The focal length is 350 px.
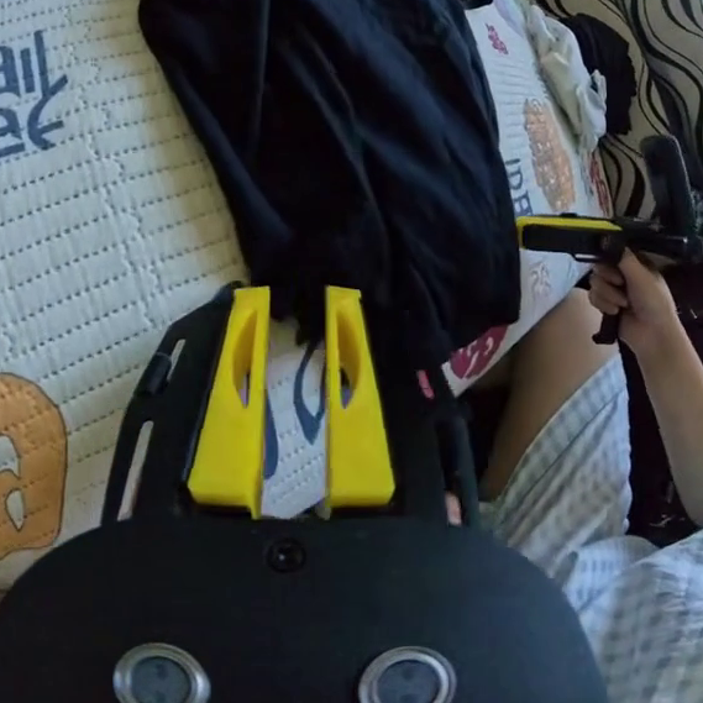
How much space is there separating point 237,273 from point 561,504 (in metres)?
0.418

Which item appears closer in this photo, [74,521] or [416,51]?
[74,521]

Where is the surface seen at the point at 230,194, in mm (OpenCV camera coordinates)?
(-62, -80, 159)

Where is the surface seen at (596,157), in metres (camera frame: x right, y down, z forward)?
(0.680, -0.466, 0.706)

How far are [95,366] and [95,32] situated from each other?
0.182 m

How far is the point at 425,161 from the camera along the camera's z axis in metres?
0.214

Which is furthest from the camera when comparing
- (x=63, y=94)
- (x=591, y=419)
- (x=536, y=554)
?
(x=591, y=419)

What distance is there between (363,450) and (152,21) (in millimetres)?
227

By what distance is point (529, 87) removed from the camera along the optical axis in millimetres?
411

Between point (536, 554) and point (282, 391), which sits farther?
point (536, 554)

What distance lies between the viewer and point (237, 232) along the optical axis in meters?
0.169

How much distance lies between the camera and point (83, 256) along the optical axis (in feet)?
0.406

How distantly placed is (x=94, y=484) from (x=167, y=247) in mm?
128

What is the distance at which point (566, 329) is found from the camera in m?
0.472

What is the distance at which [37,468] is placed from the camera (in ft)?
0.397

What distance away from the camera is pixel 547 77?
1.545ft

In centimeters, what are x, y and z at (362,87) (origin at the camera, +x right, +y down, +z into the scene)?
(1.3, -16.5, 17.8)

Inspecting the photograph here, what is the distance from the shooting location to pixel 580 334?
463mm

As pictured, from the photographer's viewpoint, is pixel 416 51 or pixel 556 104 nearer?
pixel 416 51

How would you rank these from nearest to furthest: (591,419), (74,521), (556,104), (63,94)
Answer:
(63,94) < (74,521) < (591,419) < (556,104)

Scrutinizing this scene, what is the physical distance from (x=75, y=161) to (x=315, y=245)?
13.3 cm

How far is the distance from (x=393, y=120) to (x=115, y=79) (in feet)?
0.570

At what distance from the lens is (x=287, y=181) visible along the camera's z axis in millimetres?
171
